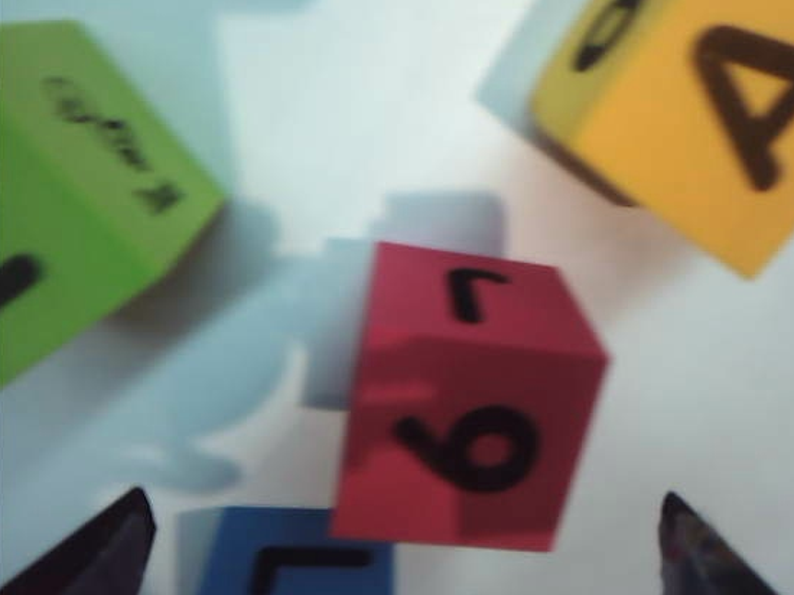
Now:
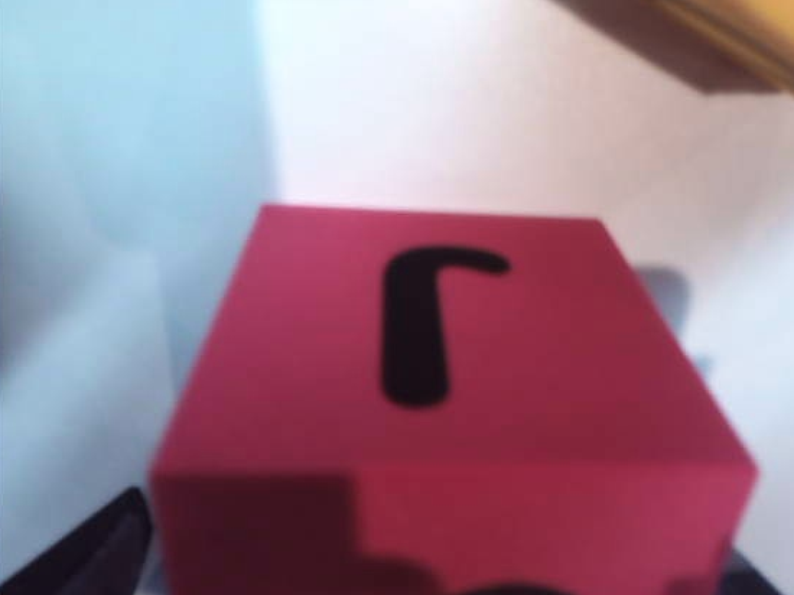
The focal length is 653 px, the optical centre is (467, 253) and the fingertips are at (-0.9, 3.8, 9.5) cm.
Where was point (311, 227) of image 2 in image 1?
[402, 250]
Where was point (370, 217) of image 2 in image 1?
[436, 253]
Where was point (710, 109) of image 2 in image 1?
[619, 214]
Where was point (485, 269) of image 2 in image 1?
[496, 280]
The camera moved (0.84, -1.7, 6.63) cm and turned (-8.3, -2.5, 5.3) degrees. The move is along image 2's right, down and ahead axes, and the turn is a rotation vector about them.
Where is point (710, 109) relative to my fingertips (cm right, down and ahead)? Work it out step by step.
In image 1: (619, 214)
Lens distortion: small
With the camera's turn undone = (619, 214) rotated by (8.3, 2.5, -5.3) degrees = (644, 101)
Disparity in x = 644 − 710 = -66 px
Pixels from centre = 644 − 467 = 177 px
Depth = (focal length × move right − pixels from centre × move ahead) / disparity = (653 × 0.84 − 177 × 6.63) / (-66) = (548.52 − 1173.51) / (-66) = -624.99 / (-66) = 9.5 cm
Right of the camera = (x − centre x) × depth / focal length = (710 − 467) × 9.5 / 653 = 3.5 cm
Down from the camera = (y − centre y) × depth / focal length = (109 − 253) × 9.5 / 653 = -2.1 cm
From the fingertips = (right, down, depth) − fingertips = (3.5, -2.1, 9.5) − (-0.9, 3.8, 9.5) = (4.4, -5.9, 0.0) cm
If I closed now, would that point be between the fingertips? no
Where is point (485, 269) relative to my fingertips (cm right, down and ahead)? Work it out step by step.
In image 1: (496, 280)
Lens distortion: small
With the camera's turn undone = (496, 280) rotated by (8.3, 2.5, -5.3) degrees = (523, 181)
Disparity in y = 181 − 269 = -88 px
Pixels from centre = 181 − 253 = -72 px
Depth = (focal length × move down − pixels from centre × move ahead) / disparity = (653 × (-1.7) − (-72) × 6.63) / (-88) = (-1110.1 − (-477.36)) / (-88) = -632.74 / (-88) = 7.2 cm
Right of the camera = (x − centre x) × depth / focal length = (485 − 467) × 7.2 / 653 = 0.2 cm
Down from the camera = (y − centre y) × depth / focal length = (269 − 253) × 7.2 / 653 = 0.2 cm
From the fingertips = (right, down, depth) − fingertips = (0.2, 0.2, 7.2) − (-0.9, 3.8, 9.5) = (1.1, -3.6, -2.3) cm
If I closed now, would that point be between the fingertips? no
